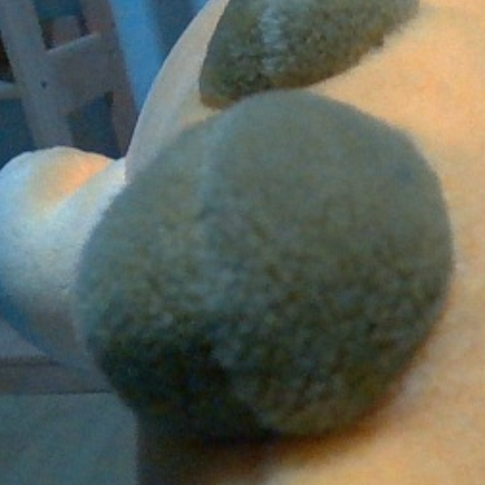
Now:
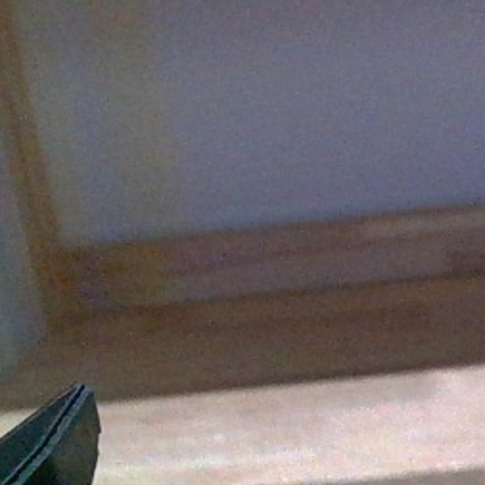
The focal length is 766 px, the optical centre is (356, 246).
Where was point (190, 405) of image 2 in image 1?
hidden
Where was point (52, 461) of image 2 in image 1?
on the gripper
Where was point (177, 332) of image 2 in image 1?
hidden
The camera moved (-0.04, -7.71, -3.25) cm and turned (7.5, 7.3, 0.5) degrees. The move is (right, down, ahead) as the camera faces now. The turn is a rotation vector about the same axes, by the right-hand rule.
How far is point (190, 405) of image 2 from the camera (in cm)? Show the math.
Match in image 1: hidden, so can't triangulate
Depth by eye: about 48.0 cm
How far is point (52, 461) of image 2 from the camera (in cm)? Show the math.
Match in image 1: it moves with the camera, so can't triangulate
Depth by eye: about 8.8 cm
